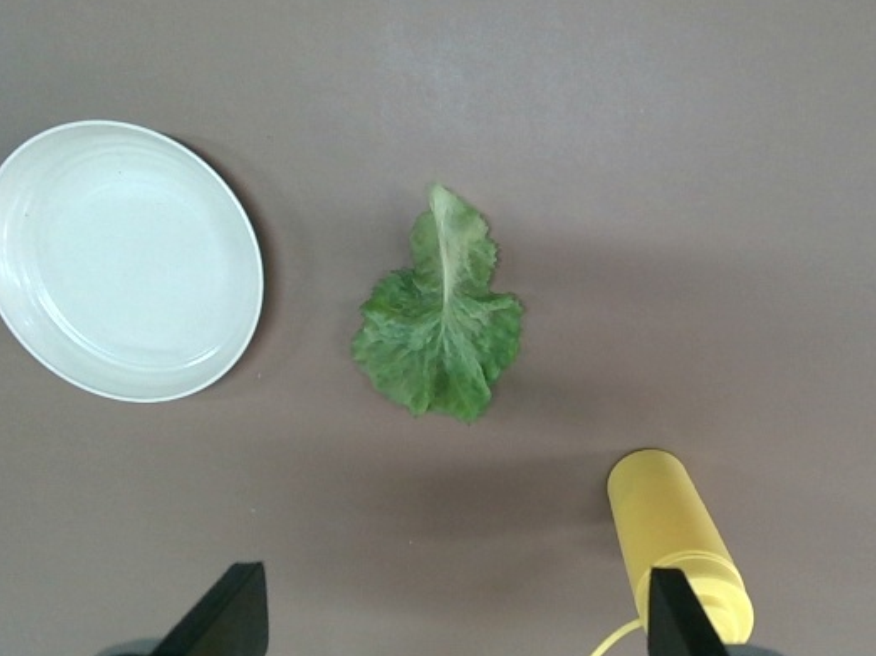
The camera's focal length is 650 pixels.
<question>What's the horizontal offset of the leaf from the tool tip in this view (cm)?</question>
<answer>4.0 centimetres left</answer>
<question>How far to go forward till I'm level with the cream-white plate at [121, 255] (cm)?</question>
<answer>roughly 31.9 centimetres</answer>
<question>Horizontal alignment with the cream-white plate requires moving which way, left or right?</question>
<answer>left</answer>
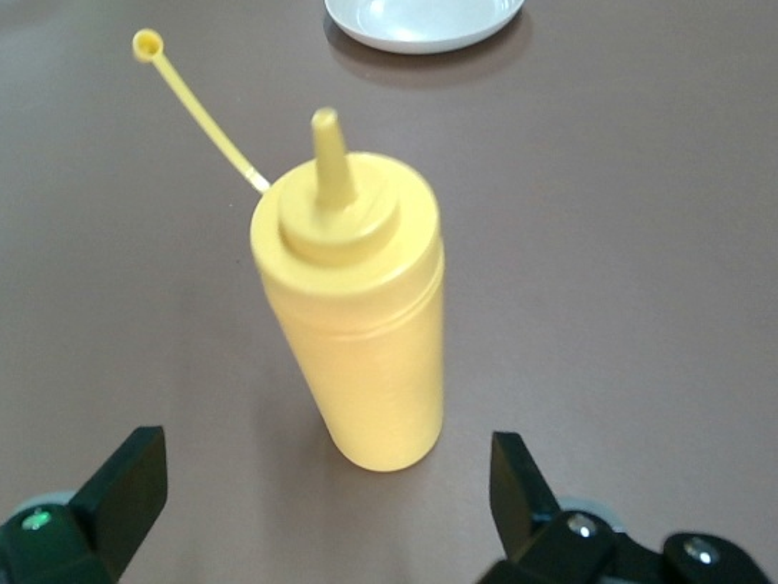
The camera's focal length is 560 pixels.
<question>What's the horizontal offset of the yellow plastic squeeze bottle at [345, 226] from the tool tip in this view (cm)?</question>
<answer>0.4 centimetres right</answer>
<question>How far to go forward till I'm level with the yellow plastic squeeze bottle (cm)?</question>
<answer>roughly 0.7 centimetres</answer>
